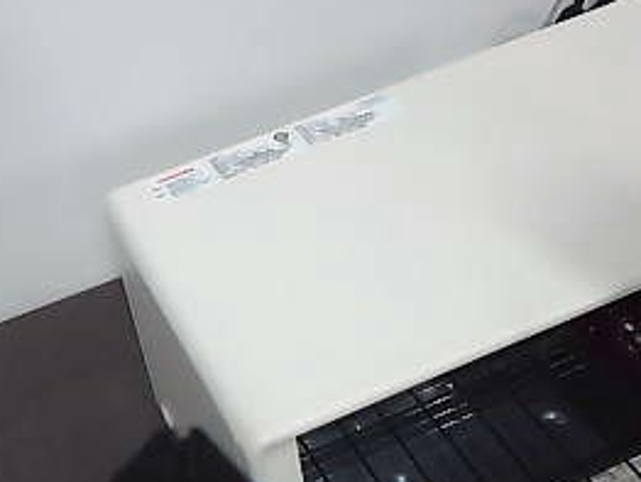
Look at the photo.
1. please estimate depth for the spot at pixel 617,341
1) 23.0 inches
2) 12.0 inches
1)
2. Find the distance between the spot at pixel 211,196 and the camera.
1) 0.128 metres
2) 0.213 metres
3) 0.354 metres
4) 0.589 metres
4)
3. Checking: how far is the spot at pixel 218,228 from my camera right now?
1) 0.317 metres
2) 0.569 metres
2)
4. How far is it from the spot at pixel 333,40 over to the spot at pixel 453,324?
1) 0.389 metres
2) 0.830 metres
1)
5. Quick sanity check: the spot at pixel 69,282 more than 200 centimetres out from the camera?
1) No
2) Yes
1)
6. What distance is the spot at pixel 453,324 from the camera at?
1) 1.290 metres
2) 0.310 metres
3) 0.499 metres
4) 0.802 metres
3)
